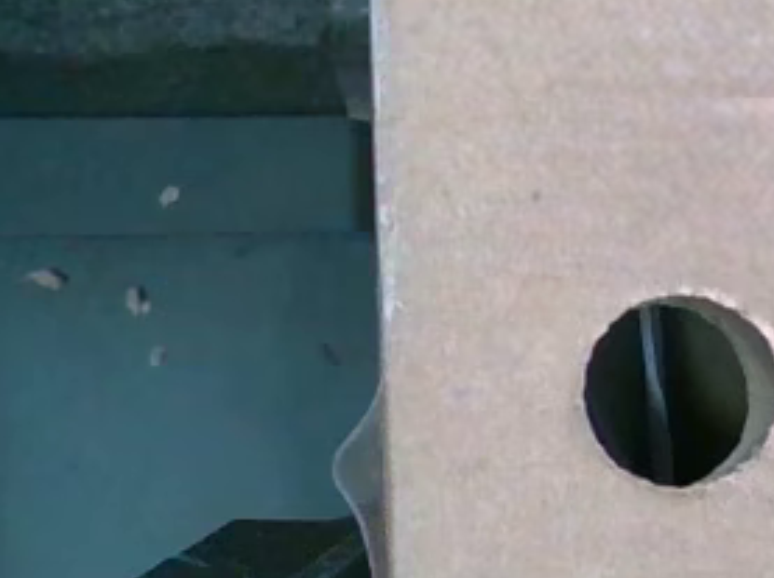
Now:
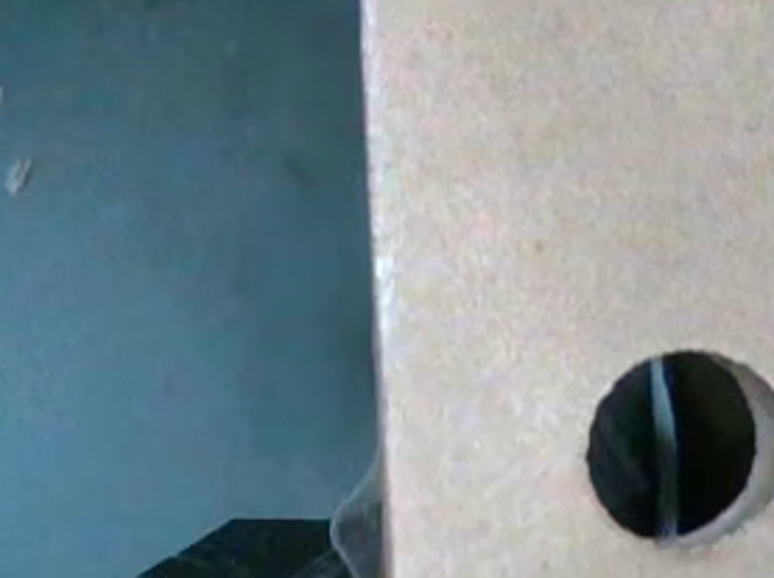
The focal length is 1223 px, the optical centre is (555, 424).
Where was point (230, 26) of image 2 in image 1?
[288, 267]
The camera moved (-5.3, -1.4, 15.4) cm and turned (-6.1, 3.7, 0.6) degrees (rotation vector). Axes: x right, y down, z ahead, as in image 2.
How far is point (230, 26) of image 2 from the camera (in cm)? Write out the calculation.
Match in image 1: (288, 267)
Lens distortion: small
Without the rotation = (288, 267) rotated by (6.1, -3.7, -0.6) degrees = (195, 132)
Shift in y = 132 - 26 = 106 px
Pixels from centre = 132 - 424 = -292 px
Depth = (focal length · move down - pixels from centre · move ahead) / shift = (1223 · (-1.4) - (-292) · 15.4) / 106 = (-1712.2 - (-4496.8)) / 106 = 2784.6 / 106 = 26.3 cm
